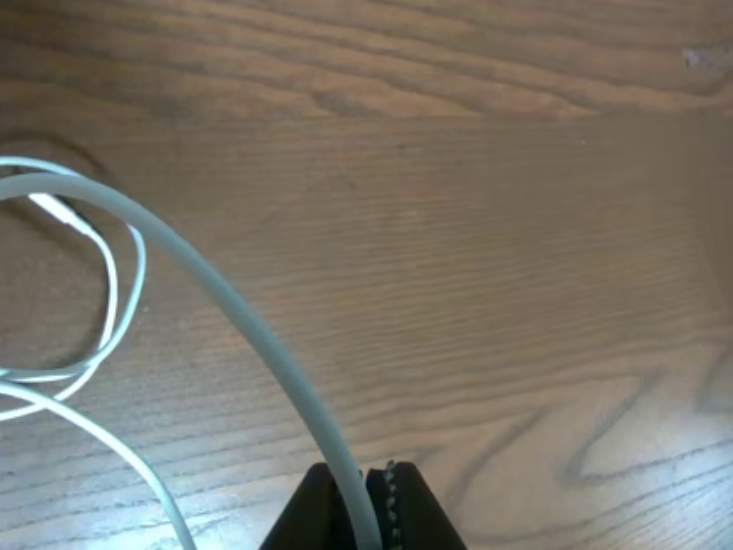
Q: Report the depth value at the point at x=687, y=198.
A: 42.7 centimetres.
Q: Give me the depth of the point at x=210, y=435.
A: 25.8 centimetres.
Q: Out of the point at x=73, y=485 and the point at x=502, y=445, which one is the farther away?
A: The point at x=502, y=445.
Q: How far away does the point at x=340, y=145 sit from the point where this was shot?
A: 29.6 centimetres.
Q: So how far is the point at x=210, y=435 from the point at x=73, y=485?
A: 5.7 centimetres.
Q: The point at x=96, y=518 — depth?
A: 23.4 centimetres.
